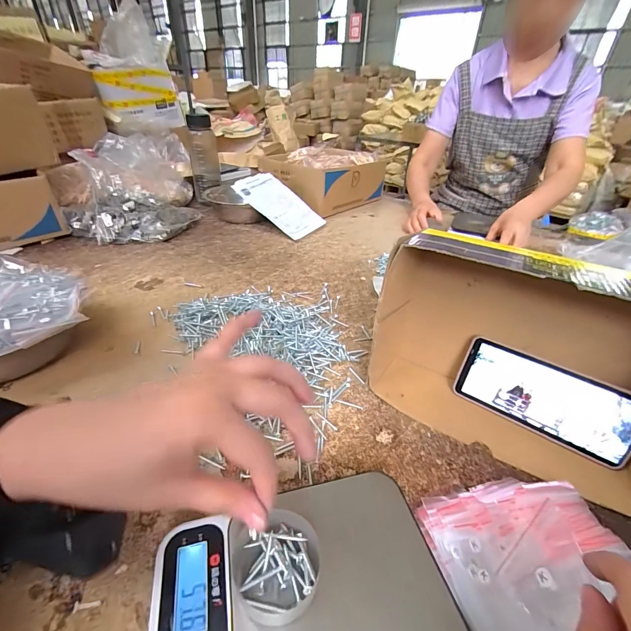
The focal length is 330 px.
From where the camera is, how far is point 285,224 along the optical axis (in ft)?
2.673

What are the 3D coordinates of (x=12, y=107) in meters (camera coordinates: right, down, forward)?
(-0.619, -0.426, 0.668)

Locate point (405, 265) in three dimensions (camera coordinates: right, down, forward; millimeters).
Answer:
(106, -59, 386)

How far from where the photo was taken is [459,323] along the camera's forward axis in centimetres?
39.6

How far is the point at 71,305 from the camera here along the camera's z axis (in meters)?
0.399

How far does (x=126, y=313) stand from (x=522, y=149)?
3.568ft

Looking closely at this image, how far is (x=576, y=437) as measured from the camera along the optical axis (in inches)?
13.31

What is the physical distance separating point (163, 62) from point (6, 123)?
0.888 metres

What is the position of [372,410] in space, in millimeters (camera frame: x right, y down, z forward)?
(66, 110, 379)

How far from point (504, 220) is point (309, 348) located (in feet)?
1.895

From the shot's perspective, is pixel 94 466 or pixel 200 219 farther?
pixel 200 219

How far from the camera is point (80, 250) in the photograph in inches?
28.96

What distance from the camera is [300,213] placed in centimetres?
85.4

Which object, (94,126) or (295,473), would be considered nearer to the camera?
(295,473)

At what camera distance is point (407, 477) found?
317 millimetres

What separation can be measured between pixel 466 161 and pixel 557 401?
0.916 meters

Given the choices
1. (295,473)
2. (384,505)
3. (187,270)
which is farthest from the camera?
(187,270)

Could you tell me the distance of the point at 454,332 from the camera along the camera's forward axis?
1.317ft

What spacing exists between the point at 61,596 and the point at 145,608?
0.204ft

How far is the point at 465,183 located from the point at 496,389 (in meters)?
0.908

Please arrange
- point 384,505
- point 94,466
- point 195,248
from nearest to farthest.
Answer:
point 94,466 → point 384,505 → point 195,248

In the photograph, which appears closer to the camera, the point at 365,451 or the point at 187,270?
the point at 365,451

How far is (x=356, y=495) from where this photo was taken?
0.877 ft
